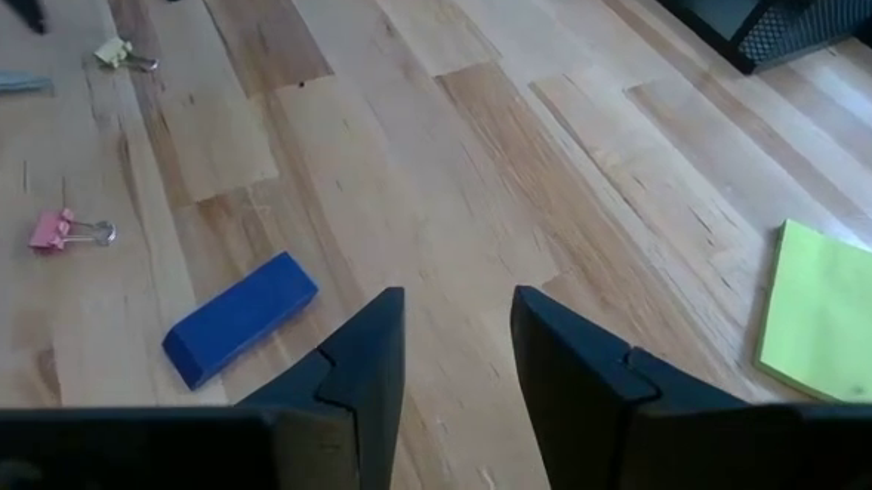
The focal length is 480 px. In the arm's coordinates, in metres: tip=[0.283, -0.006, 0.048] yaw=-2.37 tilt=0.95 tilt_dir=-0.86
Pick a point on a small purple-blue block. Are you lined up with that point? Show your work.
Small purple-blue block: pixel (242, 317)
Where the gripper would land if lowered straight down: (438, 383)
Error right in the image ≈ -0.065 m
Error up in the image ≈ 0.017 m
Image right, in the arm's axes = (cos(yaw), sin(yaw)) = (cos(-2.37), sin(-2.37)) = (-0.717, -0.697)
Image up, in the arm's axes = (-sin(yaw), cos(yaw)) = (0.697, -0.717)
Move = error right · image right + error up · image up = -0.065 · (-0.717, -0.697) + 0.017 · (0.697, -0.717) = (0.058, 0.033) m
Target = tip + move = (0.283, -0.006) + (0.058, 0.033) = (0.341, 0.027) m
Distance to move = √(0.058² + 0.033²) = 0.067 m
Lined up (within 0.02 m)? 0.067 ≥ 0.02, so no
